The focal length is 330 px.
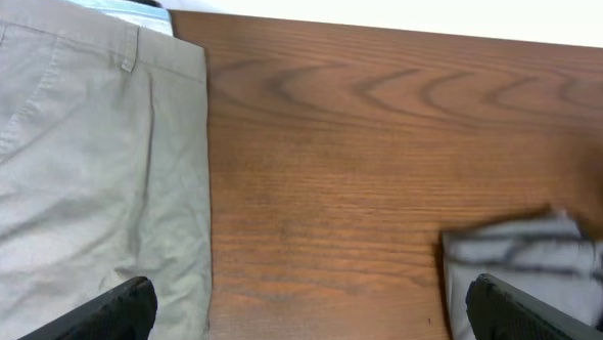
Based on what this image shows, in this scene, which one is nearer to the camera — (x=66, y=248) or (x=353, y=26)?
(x=66, y=248)

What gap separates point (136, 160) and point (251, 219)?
12.9cm

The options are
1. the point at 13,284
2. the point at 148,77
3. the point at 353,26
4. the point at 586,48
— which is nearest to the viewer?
the point at 13,284

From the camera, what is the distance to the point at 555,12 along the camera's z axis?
18.15 inches

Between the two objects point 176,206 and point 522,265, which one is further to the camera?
point 522,265

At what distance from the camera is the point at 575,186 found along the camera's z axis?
44.9 centimetres

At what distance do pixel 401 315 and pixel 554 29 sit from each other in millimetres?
487

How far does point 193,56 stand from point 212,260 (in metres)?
0.223

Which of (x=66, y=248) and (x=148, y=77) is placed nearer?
(x=66, y=248)

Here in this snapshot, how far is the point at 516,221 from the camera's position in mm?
416

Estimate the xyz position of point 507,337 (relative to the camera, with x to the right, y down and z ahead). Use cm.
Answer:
(5.0, 4.1, 7.7)

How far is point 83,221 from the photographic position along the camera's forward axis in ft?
0.972

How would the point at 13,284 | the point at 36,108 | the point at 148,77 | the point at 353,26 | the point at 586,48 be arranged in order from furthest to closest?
the point at 586,48 > the point at 353,26 > the point at 148,77 > the point at 36,108 > the point at 13,284

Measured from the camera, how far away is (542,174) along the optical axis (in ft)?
1.465

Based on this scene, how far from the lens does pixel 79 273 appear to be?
0.931 ft

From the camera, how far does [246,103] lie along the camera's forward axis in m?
0.404

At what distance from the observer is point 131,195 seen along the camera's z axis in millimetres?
316

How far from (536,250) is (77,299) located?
47.5 centimetres

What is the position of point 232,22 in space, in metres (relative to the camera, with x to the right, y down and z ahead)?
(-0.089, -0.191, 0.435)

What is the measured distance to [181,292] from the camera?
1.020 feet

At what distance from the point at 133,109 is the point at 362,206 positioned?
268mm

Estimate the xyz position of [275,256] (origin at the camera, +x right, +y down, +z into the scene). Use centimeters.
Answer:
(-2.8, 9.3, 35.7)

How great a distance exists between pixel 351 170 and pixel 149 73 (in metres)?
0.248
